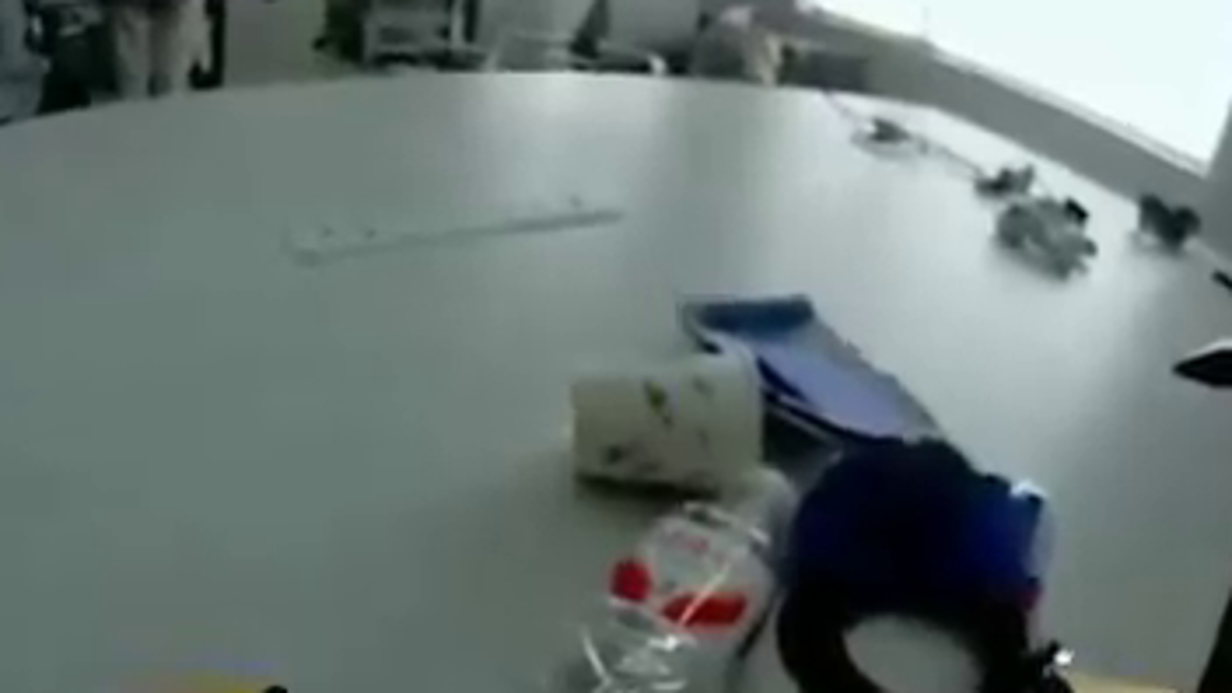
Prompt: What does the paper cup @ [680, 421] measure across? (in cm)
Response: ~5.7 cm

Prompt: What's the depth to the paper cup @ [680, 421]? (in cm)
Response: ~32.2 cm

Prompt: The paper cup @ [680, 421] length? (in cm)
Response: ~8.2 cm

